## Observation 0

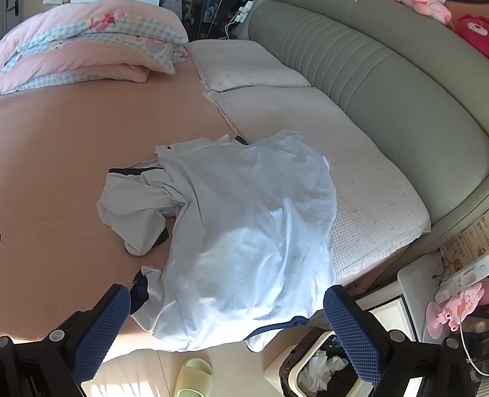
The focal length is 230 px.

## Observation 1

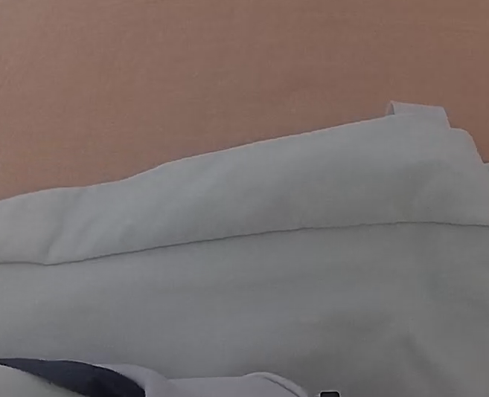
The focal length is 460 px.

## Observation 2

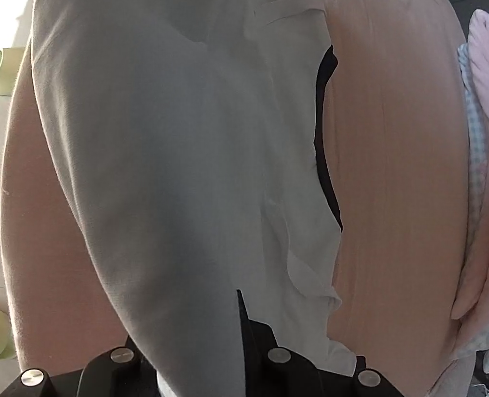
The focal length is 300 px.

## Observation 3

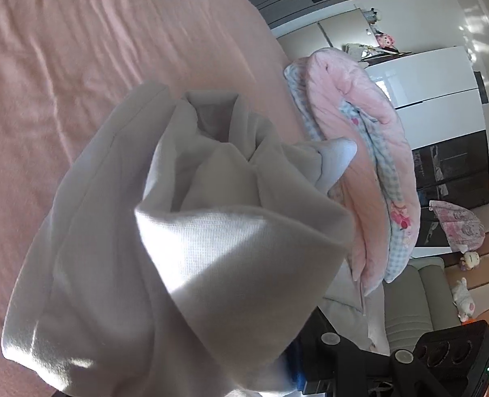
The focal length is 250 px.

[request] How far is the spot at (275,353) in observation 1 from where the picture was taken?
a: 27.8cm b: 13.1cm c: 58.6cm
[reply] b: 13.1cm
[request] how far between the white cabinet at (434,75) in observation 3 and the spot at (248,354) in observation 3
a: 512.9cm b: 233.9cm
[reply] b: 233.9cm
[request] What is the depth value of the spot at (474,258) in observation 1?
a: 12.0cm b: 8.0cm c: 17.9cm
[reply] a: 12.0cm
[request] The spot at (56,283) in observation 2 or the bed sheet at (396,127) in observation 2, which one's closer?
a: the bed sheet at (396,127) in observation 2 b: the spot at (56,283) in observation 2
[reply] b: the spot at (56,283) in observation 2
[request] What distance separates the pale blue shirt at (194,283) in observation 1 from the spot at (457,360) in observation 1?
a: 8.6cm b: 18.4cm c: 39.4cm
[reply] a: 8.6cm
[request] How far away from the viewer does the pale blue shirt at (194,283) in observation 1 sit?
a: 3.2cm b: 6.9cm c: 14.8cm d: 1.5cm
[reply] c: 14.8cm
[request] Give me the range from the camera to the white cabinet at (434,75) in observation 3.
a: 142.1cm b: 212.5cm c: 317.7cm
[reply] a: 142.1cm
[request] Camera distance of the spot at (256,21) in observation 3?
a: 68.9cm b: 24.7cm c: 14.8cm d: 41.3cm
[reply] a: 68.9cm
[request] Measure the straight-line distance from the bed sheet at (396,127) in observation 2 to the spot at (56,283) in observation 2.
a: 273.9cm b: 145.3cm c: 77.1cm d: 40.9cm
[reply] d: 40.9cm
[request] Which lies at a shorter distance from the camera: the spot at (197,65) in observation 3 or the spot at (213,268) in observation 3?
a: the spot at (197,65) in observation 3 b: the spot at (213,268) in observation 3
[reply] b: the spot at (213,268) in observation 3
